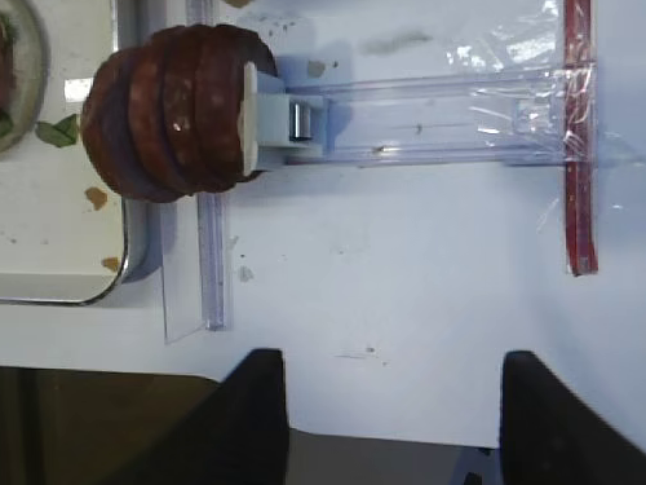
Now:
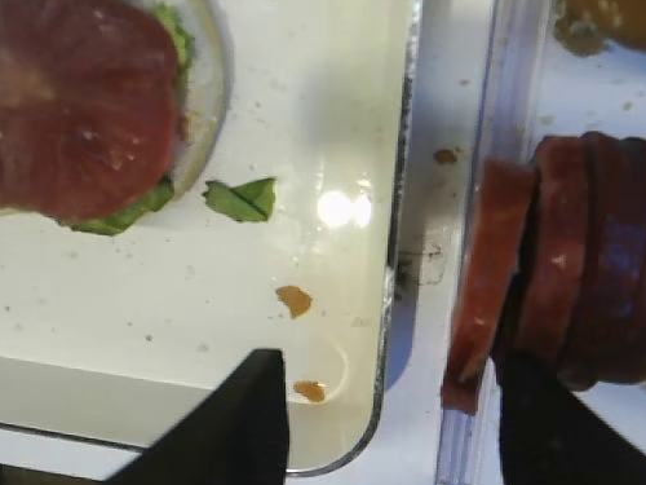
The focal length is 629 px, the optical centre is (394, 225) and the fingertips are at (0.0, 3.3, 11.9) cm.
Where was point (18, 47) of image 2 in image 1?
out of view
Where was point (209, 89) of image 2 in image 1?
[27, 57]
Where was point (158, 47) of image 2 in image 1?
out of view
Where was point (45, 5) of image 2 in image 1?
out of view
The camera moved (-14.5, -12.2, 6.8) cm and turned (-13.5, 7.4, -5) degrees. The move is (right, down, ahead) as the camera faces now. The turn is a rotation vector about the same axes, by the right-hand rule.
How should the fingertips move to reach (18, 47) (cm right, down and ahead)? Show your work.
Same point in image 1: out of view, so can't triangulate
Depth ≈ 15.4 cm
Right of the camera = (x − centre x) × depth ÷ focal length = (18 − 394) × 15.4 ÷ 629 = -9.2 cm
Down from the camera = (y − centre y) × depth ÷ focal length = (47 − 225) × 15.4 ÷ 629 = -4.4 cm
From the fingertips = (right, down, depth) − fingertips = (-9.2, -4.4, 15.4) − (0.0, 3.3, 11.9) = (-9.2, -7.7, 3.5) cm
Would the fingertips close on that exact spot? no
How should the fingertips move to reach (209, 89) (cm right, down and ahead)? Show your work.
Same point in image 1: (27, 57)
Lens distortion: small
Without the rotation = (27, 57) rotated by (13.5, -7.4, 5) degrees = (-115, -186)
Shift in x = -115 − 209 = -324 px
Pixels from centre = -115 − 394 = -509 px
Depth = (focal length × move right − pixels from centre × move ahead) ÷ shift = (629 × (-14.5) − (-509) × 6.8) ÷ (-324) = (-9120.5 − (-3461.2)) ÷ (-324) = -5659.3 ÷ (-324) = 17.5 cm
Right of the camera = (x − centre x) × depth ÷ focal length = (209 − 394) × 17.5 ÷ 629 = -5.1 cm
Down from the camera = (y − centre y) × depth ÷ focal length = (89 − 225) × 17.5 ÷ 629 = -3.8 cm
From the fingertips = (right, down, depth) − fingertips = (-5.1, -3.8, 17.5) − (0.0, 3.3, 11.9) = (-5.1, -7.1, 5.6) cm
Would the fingertips close on that exact spot? no
